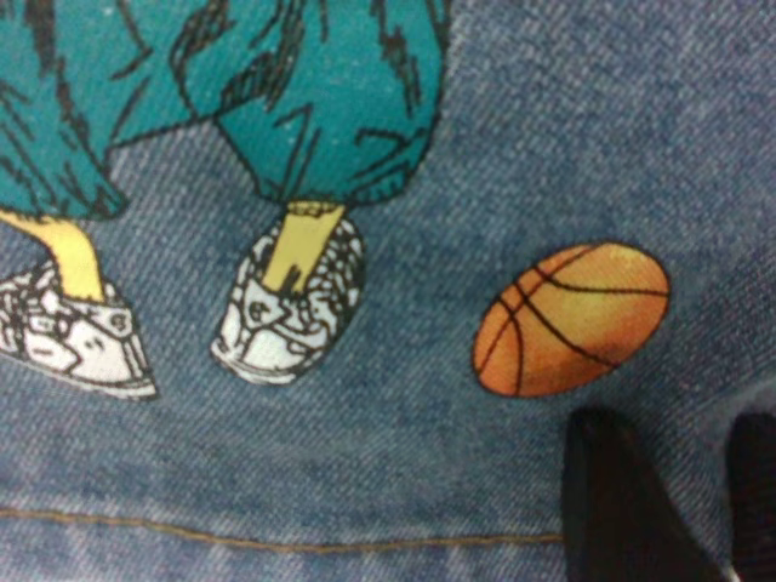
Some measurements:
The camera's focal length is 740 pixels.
The printed orange basketball: how wide? Answer in a sentence. -> The real width of the printed orange basketball is roughly 3 cm.
What's the distance to the printed orange basketball from the camera position? Answer in a sentence. -> From where the picture was taken, the printed orange basketball is about 10 cm away.
How distant is the printed orange basketball at pixel (570, 318) from the hem at pixel (280, 547)? Answer in a sentence. -> From the hem to the printed orange basketball it is 6 cm.
